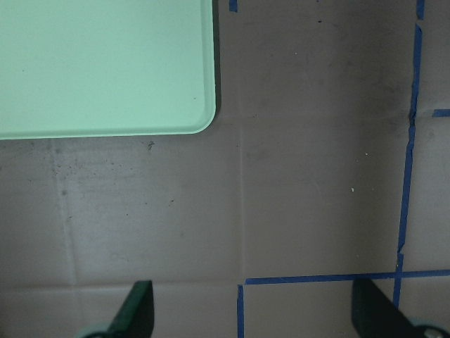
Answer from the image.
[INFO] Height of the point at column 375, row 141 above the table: 0.00m
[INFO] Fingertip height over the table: 0.29m
